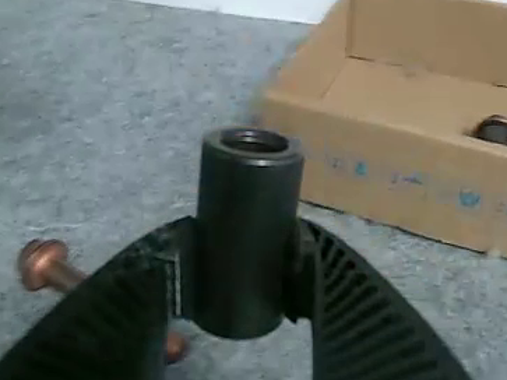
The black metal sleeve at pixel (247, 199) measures 1.8 centimeters across.
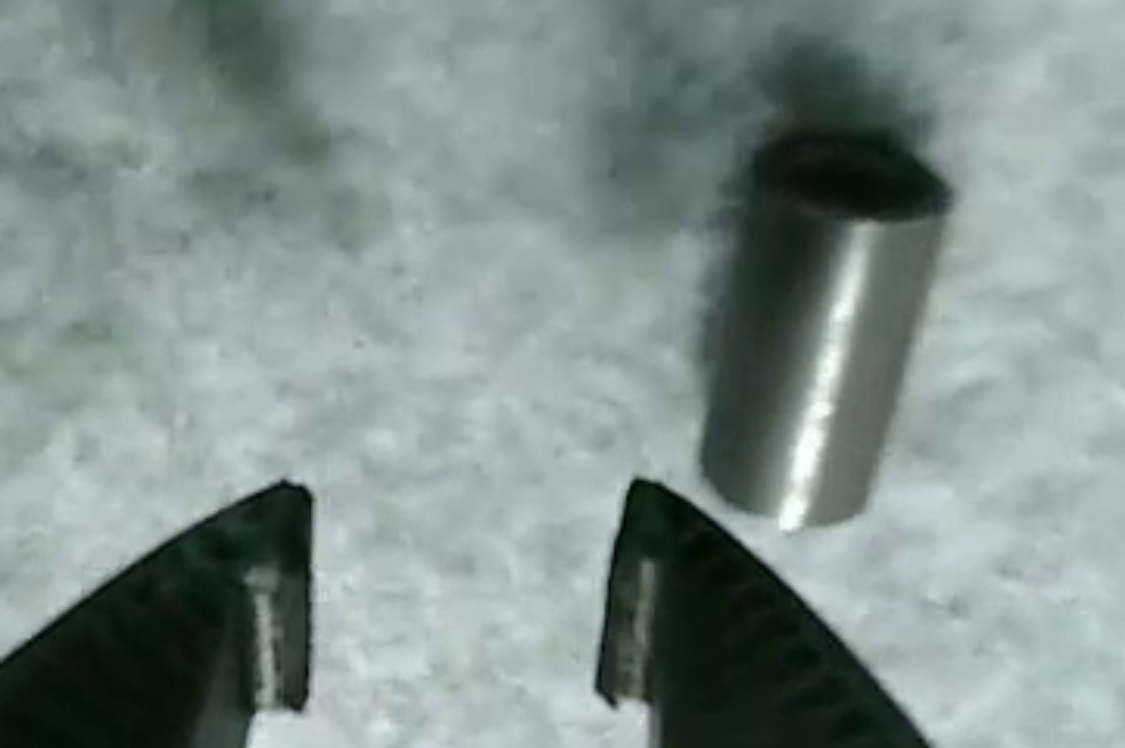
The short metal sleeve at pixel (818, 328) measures 1.9 centimeters across.
